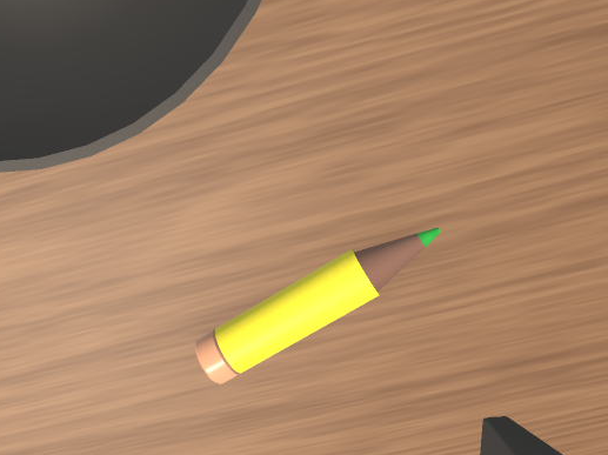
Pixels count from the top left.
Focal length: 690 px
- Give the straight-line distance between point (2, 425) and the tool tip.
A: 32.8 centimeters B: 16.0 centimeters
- B
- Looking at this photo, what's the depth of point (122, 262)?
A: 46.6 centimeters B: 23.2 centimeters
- B
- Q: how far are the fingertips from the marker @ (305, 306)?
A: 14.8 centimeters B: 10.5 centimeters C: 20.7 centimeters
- B
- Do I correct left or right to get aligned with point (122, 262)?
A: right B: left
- B
